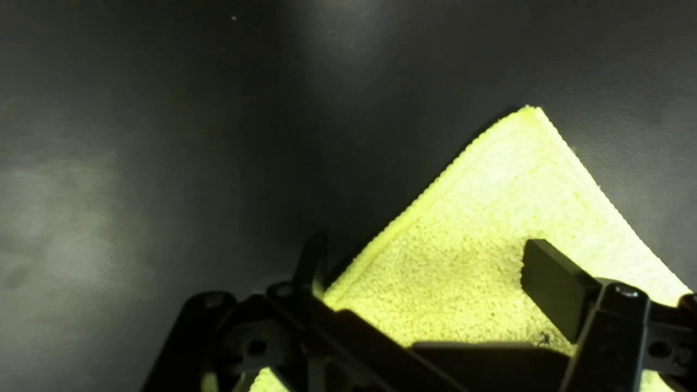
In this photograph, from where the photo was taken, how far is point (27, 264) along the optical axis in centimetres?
16.2

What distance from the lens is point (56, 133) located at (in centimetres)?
15.5

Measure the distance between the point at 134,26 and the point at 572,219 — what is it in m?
0.185

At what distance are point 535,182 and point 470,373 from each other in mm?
97

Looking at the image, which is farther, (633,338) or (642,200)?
(642,200)

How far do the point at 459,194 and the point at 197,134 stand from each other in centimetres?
10.5

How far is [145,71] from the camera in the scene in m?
0.152

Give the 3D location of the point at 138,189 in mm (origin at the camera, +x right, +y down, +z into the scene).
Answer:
(-84, -3, 159)

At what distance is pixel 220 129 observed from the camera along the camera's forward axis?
15.6 centimetres

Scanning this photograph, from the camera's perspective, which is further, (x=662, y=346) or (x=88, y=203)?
(x=88, y=203)

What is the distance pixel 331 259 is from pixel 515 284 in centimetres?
7.6

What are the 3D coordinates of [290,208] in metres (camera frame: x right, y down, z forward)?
(-0.024, 0.004, 0.161)

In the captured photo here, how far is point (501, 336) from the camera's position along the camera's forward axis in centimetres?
16.6

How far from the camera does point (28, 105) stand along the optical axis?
0.503 ft

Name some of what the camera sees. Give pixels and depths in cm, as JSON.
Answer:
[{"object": "towel", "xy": [490, 196], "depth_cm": 15.9}]

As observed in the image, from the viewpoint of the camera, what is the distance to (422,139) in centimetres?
15.8

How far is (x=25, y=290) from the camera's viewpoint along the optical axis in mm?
164

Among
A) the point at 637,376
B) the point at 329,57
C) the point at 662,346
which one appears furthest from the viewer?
the point at 329,57
